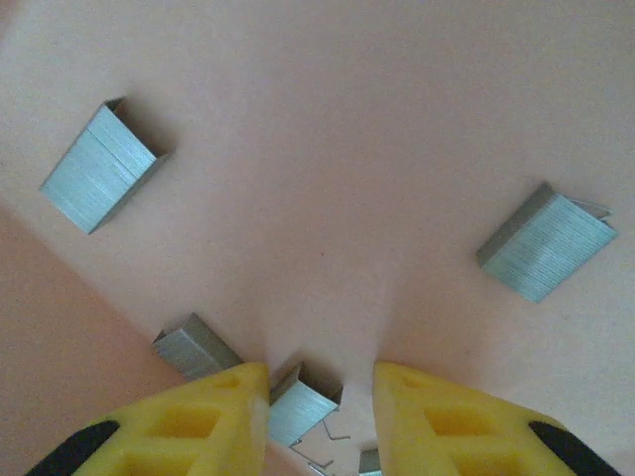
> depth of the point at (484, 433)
Somewhere near 0.067 m.
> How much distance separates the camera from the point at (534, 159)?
I'd say 0.061 m.
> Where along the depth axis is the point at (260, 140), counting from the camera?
Roughly 0.068 m from the viewpoint.
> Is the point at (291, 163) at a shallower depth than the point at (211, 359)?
yes
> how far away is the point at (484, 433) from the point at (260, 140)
Roughly 0.064 m in a straight line.
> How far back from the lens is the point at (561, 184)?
Approximately 0.063 m.
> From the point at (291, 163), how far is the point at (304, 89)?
I'd say 0.013 m.
